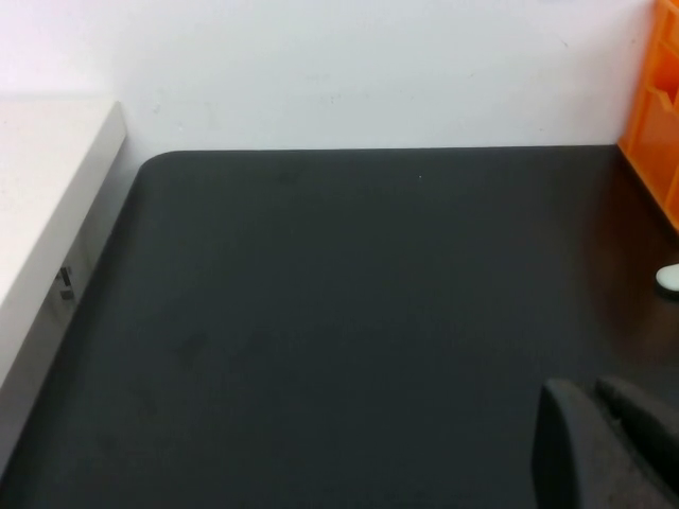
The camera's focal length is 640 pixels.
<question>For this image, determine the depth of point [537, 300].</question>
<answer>0.397 m</answer>
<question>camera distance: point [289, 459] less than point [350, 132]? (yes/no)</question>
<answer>yes</answer>
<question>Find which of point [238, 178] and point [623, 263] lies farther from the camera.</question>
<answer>point [238, 178]</answer>
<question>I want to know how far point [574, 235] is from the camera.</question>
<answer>0.445 m</answer>
